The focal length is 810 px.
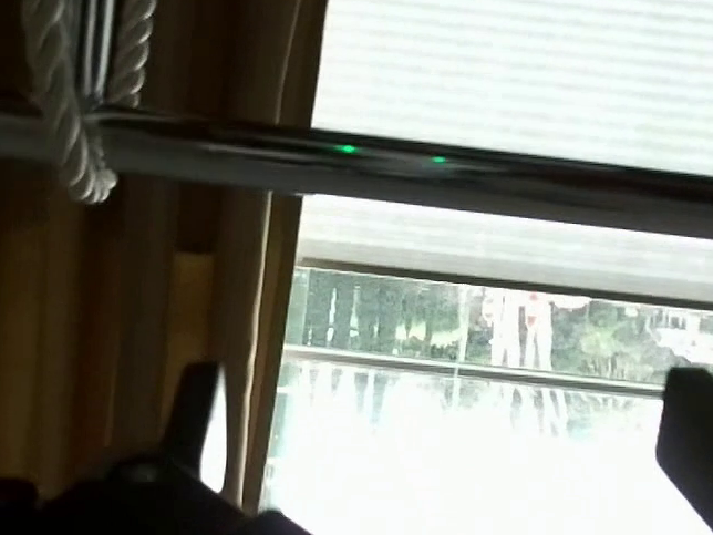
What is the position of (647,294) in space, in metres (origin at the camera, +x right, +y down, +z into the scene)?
(0.457, 0.044, 1.333)

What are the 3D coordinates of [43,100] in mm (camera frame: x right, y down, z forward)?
(-101, -54, 257)

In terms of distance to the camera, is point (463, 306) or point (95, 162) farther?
point (463, 306)

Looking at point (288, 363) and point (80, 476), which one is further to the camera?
point (288, 363)

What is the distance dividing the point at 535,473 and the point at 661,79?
64.2cm

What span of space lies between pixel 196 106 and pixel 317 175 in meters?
0.825

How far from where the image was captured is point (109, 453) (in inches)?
41.07

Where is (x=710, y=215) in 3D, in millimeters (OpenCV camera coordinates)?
(125, -18, 302)

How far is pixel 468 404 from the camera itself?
133.9 centimetres

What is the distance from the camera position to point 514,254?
4.296ft

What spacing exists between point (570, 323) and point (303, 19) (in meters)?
0.637

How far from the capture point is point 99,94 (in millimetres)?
286

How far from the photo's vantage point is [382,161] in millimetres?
292

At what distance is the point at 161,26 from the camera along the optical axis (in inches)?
39.91

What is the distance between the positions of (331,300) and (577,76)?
1.638 feet

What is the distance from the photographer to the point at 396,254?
51.23 inches

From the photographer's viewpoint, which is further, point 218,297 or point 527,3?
point 527,3

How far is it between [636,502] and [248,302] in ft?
2.507

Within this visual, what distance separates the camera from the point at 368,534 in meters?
1.337

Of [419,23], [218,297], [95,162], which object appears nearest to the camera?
[95,162]

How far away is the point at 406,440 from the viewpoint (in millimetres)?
1337

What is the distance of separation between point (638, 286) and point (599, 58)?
359 mm

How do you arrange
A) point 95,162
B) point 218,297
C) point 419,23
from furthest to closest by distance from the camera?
1. point 419,23
2. point 218,297
3. point 95,162
